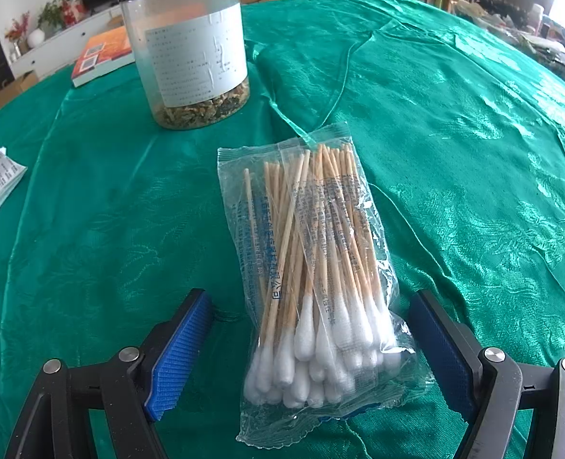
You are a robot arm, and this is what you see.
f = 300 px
camera-to-spot at [390, 57] distance (cm): 25.3
camera-to-spot at [310, 132] distance (cm): 18.4
camera-to-spot at [80, 212] distance (cm): 16.3
camera-to-spot at [175, 21] distance (cm): 13.6
camera-to-spot at [169, 259] distance (cm): 13.8
camera-to-spot at [171, 429] distance (cm): 9.2
the spot at [256, 390] distance from viewpoint (cm): 8.5
